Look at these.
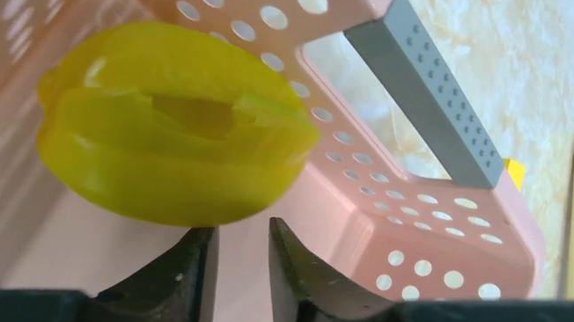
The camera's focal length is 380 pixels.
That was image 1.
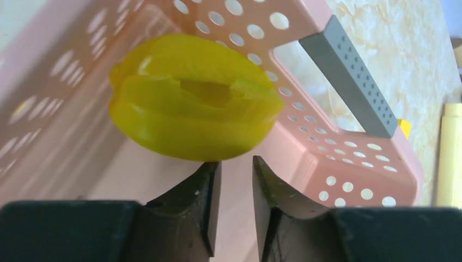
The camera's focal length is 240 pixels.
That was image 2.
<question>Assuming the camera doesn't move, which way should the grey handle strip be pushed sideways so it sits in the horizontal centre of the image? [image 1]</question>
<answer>left</answer>
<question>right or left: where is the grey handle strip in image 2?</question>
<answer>right</answer>
